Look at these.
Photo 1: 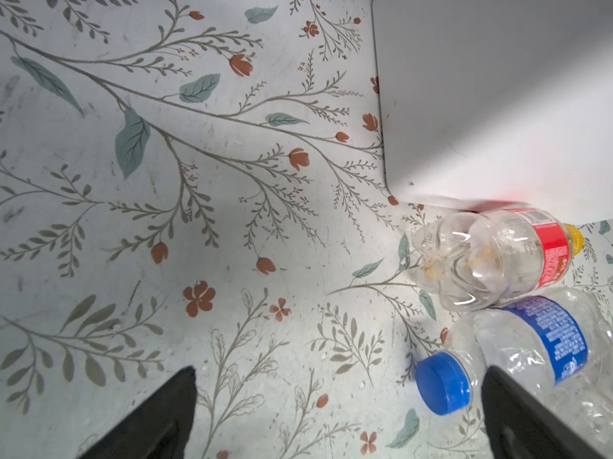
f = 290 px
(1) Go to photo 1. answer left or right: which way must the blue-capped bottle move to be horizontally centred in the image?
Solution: left
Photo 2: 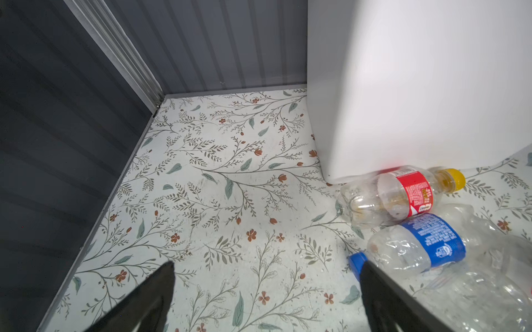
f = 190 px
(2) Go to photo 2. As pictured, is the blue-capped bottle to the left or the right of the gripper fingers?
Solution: right
